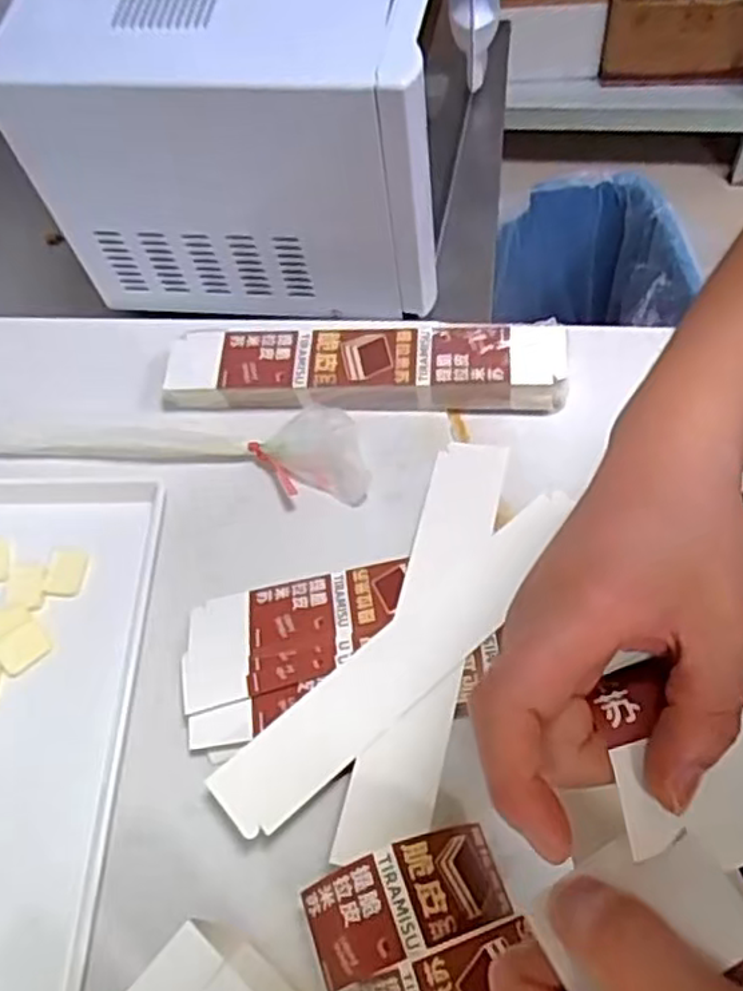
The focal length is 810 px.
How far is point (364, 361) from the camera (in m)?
0.696
